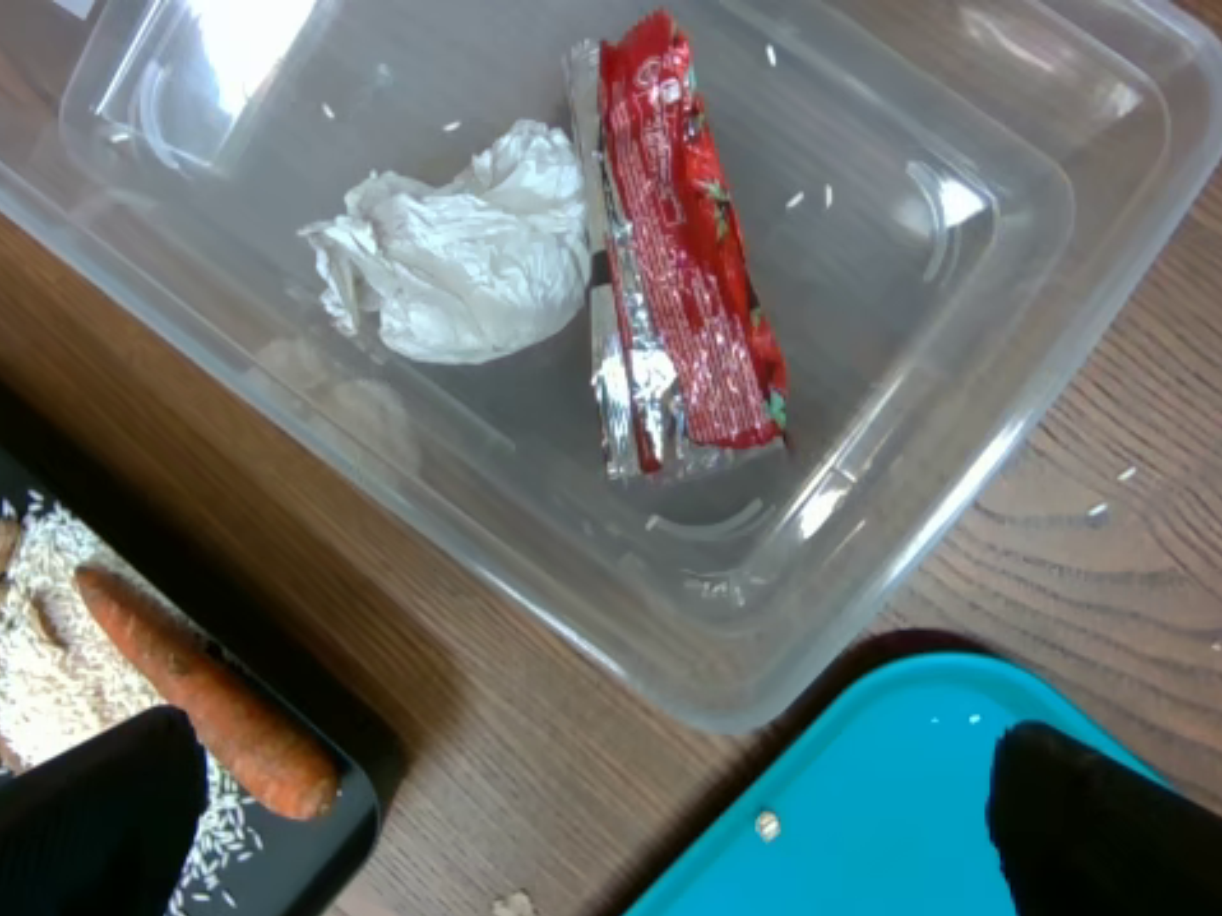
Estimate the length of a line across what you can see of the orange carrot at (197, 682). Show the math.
Physical size ≈ 13.2 cm
Edge pixels: (82, 567), (326, 811)
Apparent size = √((326 − 82)² + (811 − 567)²) = 345 px
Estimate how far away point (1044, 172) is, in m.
0.271
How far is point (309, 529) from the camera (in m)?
0.313
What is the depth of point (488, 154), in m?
0.252
